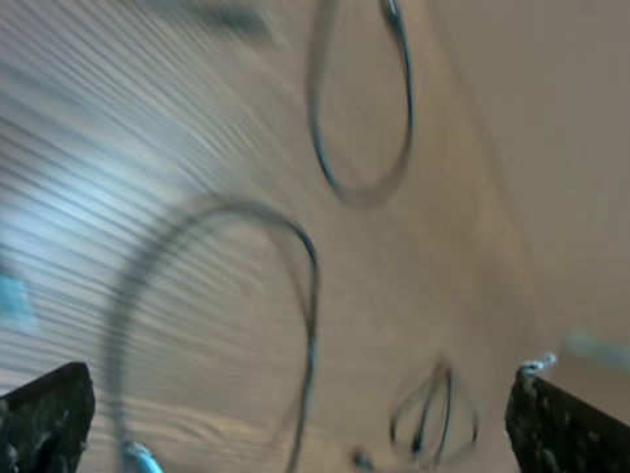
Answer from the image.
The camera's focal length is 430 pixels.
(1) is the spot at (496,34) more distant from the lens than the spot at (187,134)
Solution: Yes
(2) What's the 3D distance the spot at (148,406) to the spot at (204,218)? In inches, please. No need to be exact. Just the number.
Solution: 5
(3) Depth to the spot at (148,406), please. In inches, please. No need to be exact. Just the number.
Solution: 10
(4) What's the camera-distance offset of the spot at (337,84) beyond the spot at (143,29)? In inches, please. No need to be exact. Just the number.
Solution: 4
